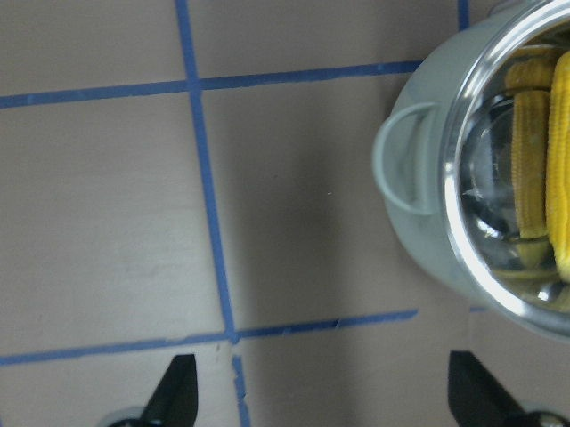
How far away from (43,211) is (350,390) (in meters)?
0.347

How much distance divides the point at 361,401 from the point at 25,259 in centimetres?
35.9

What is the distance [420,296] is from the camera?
42.0 centimetres

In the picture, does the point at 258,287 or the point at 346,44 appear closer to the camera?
the point at 346,44

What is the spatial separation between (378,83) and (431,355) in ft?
0.919

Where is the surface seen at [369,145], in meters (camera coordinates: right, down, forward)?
(0.072, -0.063, 0.389)

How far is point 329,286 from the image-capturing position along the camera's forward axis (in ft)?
1.350

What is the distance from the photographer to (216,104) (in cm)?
37.3

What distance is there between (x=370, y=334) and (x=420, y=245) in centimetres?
13.8

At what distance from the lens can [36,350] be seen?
0.401 meters

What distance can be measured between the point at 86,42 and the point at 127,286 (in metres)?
0.221

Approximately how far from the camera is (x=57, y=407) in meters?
0.414

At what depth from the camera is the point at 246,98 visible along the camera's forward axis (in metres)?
0.374

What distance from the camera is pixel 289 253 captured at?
403mm

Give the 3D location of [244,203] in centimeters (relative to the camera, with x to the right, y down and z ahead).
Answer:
(-4.5, -0.9, 39.1)

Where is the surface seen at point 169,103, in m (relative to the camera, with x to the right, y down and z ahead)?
(-0.109, -0.097, 0.369)

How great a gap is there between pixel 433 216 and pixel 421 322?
0.601 ft

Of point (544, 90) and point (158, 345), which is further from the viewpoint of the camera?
point (158, 345)

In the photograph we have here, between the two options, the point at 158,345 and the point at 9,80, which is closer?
the point at 9,80

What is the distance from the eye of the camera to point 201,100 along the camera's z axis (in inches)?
14.62

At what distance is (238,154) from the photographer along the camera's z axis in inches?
15.05
